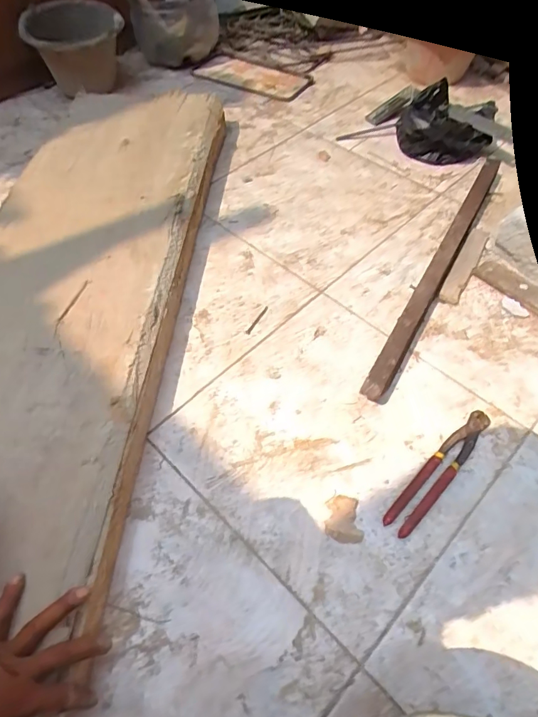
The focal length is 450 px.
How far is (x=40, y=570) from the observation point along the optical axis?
49.1cm

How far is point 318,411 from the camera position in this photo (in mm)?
684

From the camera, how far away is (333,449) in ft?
2.129

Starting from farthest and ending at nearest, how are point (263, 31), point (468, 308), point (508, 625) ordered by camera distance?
1. point (263, 31)
2. point (468, 308)
3. point (508, 625)

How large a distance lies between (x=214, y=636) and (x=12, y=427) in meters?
0.367

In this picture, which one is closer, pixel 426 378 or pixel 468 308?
pixel 426 378

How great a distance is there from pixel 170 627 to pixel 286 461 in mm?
247

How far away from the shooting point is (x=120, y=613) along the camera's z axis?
534mm

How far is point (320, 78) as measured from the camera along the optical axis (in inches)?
49.64

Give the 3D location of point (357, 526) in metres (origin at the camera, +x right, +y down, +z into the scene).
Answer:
(0.116, 0.219, 0.586)

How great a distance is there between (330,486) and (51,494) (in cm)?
35.3

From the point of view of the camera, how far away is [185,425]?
0.674 m

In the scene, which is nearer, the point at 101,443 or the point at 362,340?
the point at 101,443

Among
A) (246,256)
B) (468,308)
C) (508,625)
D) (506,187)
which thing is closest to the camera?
(508,625)

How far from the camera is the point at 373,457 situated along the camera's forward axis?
641mm

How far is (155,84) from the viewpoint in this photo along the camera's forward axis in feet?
4.095

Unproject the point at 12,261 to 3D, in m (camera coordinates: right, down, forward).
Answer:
(-0.436, -0.165, 0.766)

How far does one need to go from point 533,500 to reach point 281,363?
15.84 inches

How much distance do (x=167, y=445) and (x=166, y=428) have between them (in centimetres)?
2.7

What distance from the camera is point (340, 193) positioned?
97.2 cm

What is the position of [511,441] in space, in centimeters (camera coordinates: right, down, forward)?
(35.2, 12.0, 65.2)

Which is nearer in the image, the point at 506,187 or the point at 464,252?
the point at 464,252

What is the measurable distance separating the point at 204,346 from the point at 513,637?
56.9cm
